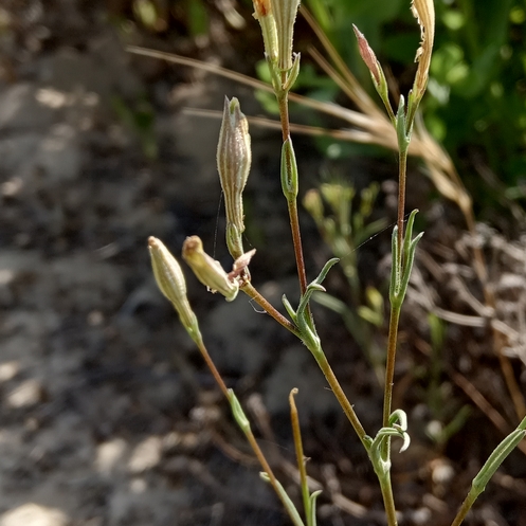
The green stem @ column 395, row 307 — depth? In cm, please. 16.1
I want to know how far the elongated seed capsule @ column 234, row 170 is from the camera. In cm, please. 15.5
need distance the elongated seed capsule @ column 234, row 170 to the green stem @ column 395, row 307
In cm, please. 3.0
